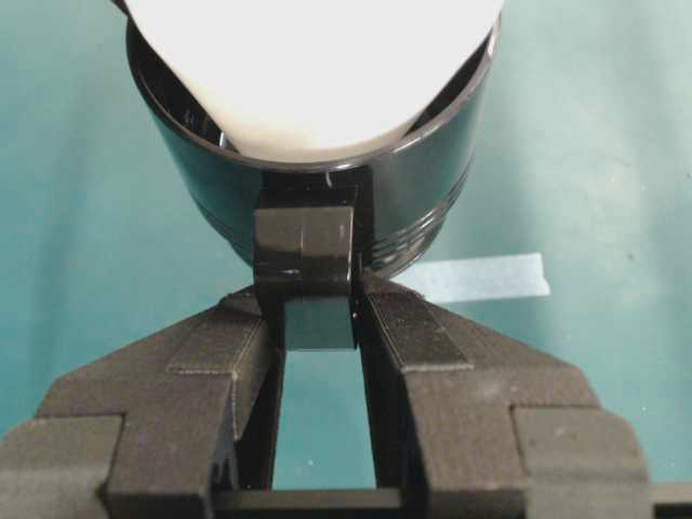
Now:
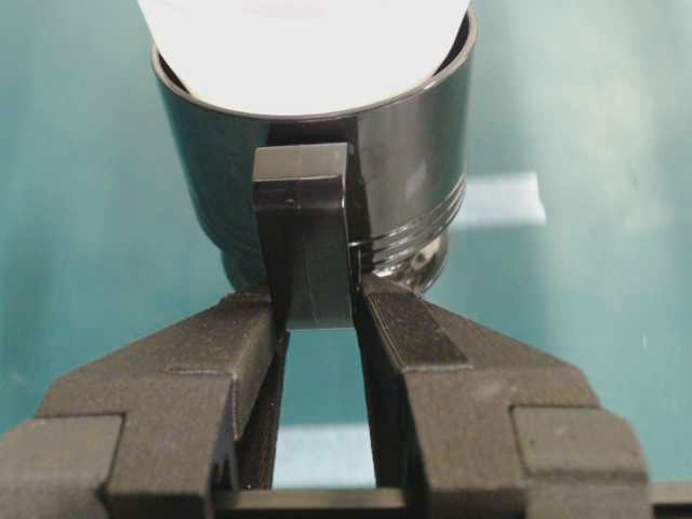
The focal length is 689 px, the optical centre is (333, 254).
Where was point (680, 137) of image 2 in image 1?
[671, 216]
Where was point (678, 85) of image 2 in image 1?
[668, 168]
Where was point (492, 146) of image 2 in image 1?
[499, 225]
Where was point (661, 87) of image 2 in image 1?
[653, 169]
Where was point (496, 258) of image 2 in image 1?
[504, 329]
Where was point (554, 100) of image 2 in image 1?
[554, 181]
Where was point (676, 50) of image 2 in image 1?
[666, 135]
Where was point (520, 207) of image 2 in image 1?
[525, 281]
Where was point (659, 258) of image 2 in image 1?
[654, 329]
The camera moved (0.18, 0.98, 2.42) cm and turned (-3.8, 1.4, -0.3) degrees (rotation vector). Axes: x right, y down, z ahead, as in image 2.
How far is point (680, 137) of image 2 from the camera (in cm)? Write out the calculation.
Same point in image 1: (671, 216)
Lens distortion: small
Without the rotation = (671, 216) rotated by (3.8, -1.4, 0.3) degrees = (653, 172)
Disparity in y = 172 - 137 = 35 px
Pixels from centre = 172 - 254 = -82 px
Depth = (focal length · move down - pixels from centre · move ahead) / disparity = (689 · 0.98 - (-82) · 2.42) / 35 = (675.22 - (-198.44)) / 35 = 873.66 / 35 = 25.0 cm
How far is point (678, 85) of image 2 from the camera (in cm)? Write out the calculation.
Same point in image 1: (668, 168)
Lens distortion: small
Without the rotation = (668, 168) rotated by (3.8, -1.4, 0.3) degrees = (651, 124)
Disparity in y = 124 - 85 = 39 px
Pixels from centre = 124 - 254 = -130 px
Depth = (focal length · move down - pixels from centre · move ahead) / disparity = (689 · 0.98 - (-130) · 2.42) / 39 = (675.22 - (-314.6)) / 39 = 989.82 / 39 = 25.4 cm
